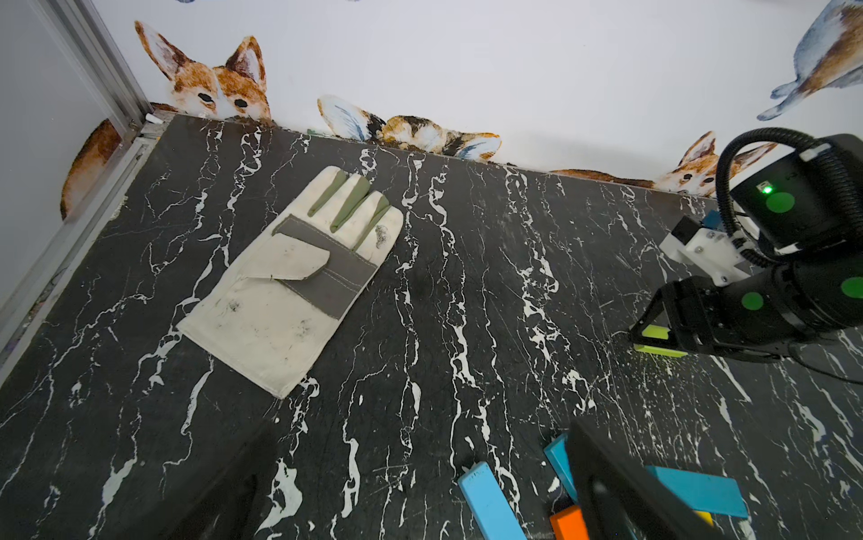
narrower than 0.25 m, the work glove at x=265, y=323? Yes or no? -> Yes
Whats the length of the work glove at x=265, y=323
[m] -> 0.242 m end to end.
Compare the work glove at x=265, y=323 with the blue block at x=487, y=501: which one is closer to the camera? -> The blue block, it seems.
